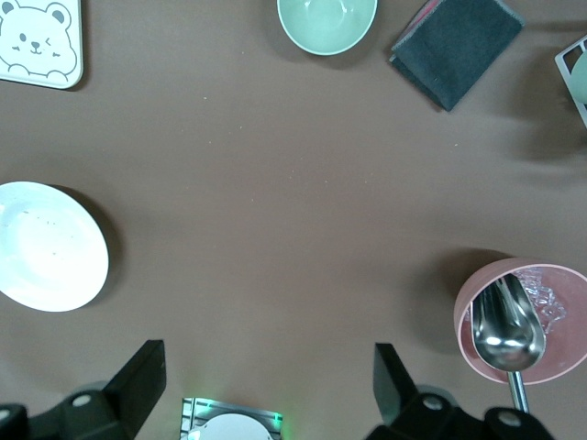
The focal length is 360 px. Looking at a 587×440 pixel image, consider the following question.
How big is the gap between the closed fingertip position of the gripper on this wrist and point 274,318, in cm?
47.3

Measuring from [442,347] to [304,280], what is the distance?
0.276 meters

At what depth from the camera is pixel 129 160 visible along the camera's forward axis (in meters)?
0.549

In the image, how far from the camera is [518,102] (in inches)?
19.53

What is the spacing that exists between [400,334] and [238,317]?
0.935 feet

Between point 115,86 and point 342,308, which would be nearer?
point 115,86

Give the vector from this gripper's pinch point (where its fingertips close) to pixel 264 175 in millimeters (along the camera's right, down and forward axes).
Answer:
(-37, -130, 383)

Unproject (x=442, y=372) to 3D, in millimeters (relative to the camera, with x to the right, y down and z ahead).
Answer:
(266, 275, 640)

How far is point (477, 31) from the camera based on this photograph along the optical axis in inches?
18.20

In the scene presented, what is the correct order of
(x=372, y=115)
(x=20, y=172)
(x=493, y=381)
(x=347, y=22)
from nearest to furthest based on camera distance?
(x=347, y=22), (x=372, y=115), (x=20, y=172), (x=493, y=381)

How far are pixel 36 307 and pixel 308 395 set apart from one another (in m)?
0.511

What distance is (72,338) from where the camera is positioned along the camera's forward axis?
659 millimetres

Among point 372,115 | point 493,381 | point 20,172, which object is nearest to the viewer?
point 372,115

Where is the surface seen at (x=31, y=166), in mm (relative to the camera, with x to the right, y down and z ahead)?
(-421, -88, 560)

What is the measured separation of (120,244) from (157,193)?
0.377 ft

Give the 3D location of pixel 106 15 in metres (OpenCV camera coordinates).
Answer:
(-0.262, -0.287, 0.488)

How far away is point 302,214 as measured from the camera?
1.845 ft

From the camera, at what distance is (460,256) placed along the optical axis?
0.570 m

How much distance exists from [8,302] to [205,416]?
424 mm

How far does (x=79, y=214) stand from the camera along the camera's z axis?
1.826 ft

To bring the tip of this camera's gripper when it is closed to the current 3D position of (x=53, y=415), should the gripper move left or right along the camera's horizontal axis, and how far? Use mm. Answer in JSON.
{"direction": "left", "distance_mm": 59}

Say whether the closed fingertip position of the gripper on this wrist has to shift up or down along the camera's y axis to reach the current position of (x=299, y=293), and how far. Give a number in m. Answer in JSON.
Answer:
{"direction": "down", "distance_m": 0.064}

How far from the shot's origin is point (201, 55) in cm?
49.8

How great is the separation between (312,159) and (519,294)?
0.379 meters

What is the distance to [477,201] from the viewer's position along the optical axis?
0.542m

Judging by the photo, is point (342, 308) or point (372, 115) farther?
point (342, 308)

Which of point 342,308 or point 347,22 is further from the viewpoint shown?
point 342,308
